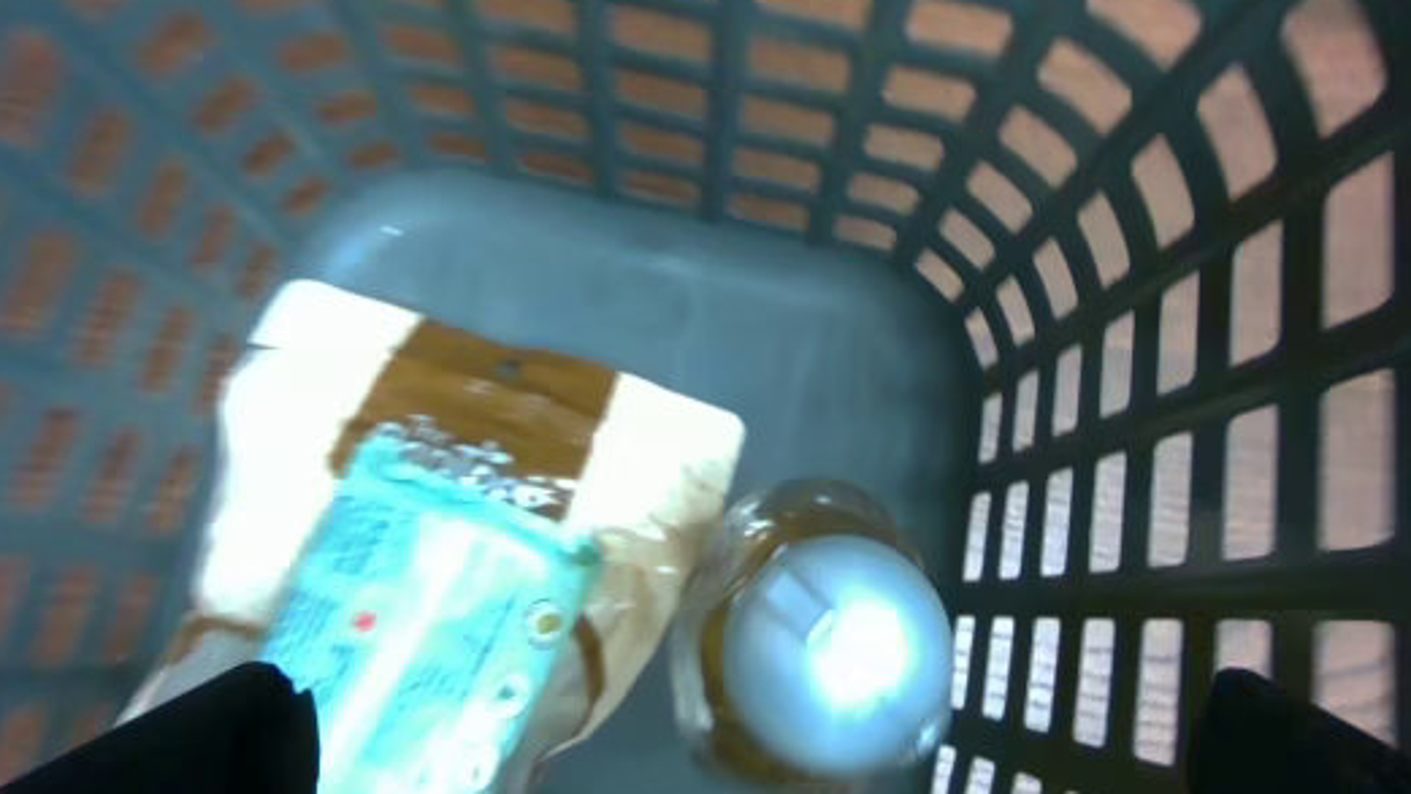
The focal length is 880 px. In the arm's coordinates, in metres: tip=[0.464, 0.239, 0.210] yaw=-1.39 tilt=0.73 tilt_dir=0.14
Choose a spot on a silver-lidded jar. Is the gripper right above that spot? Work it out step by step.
Silver-lidded jar: pixel (824, 649)
Where the gripper would land: (707, 700)
Gap right in the image ≈ 0.015 m
Gap up in the image ≈ 0.007 m
Image right, in the arm's axes = (cos(yaw), sin(yaw)) = (cos(-1.39), sin(-1.39)) = (0.180, -0.984)
Image up, in the arm's axes = (-sin(yaw), cos(yaw)) = (0.984, 0.180)
Move = gap right × image right + gap up × image up = 0.015 × (0.180, -0.984) + 0.007 × (0.984, 0.180) = (0.010, -0.013) m
Target = tip + move = (0.464, 0.239) + (0.010, -0.013) = (0.474, 0.226) m
Distance to move = √(0.010² + (-0.013)²) = 0.016 m
Lined up (within 0.02 m)? 0.016 < 0.02, so yes
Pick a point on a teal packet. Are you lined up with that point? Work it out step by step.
Teal packet: pixel (423, 662)
Where the gripper would land: (707, 700)
Gap right in the image ≈ -0.070 m
Gap up in the image ≈ 0.004 m
Image right, in the arm's axes = (cos(yaw), sin(yaw)) = (cos(-1.39), sin(-1.39)) = (0.180, -0.984)
Image up, in the arm's axes = (-sin(yaw), cos(yaw)) = (0.984, 0.180)
Move = gap right × image right + gap up × image up = -0.070 × (0.180, -0.984) + 0.004 × (0.984, 0.180) = (-0.009, 0.070) m
Target = tip + move = (0.464, 0.239) + (-0.009, 0.070) = (0.455, 0.309) m
Distance to move = √((-0.009)² + 0.070²) = 0.071 m
Lined up (within 0.02 m)? 0.071 ≥ 0.02, so no
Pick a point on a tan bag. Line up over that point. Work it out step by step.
Tan bag: pixel (494, 418)
Where the gripper would land: (707, 700)
Gap right in the image ≈ -0.063 m
Gap up in the image ≈ 0.076 m
Image right, in the arm's axes = (cos(yaw), sin(yaw)) = (cos(-1.39), sin(-1.39)) = (0.180, -0.984)
Image up, in the arm's axes = (-sin(yaw), cos(yaw)) = (0.984, 0.180)
Move = gap right × image right + gap up × image up = -0.063 × (0.180, -0.984) + 0.076 × (0.984, 0.180) = (0.063, 0.076) m
Target = tip + move = (0.464, 0.239) + (0.063, 0.076) = (0.527, 0.315) m
Distance to move = √(0.063² + 0.076²) = 0.099 m
Lined up before the move (within 0.02 m)? 0.099 ≥ 0.02, so no
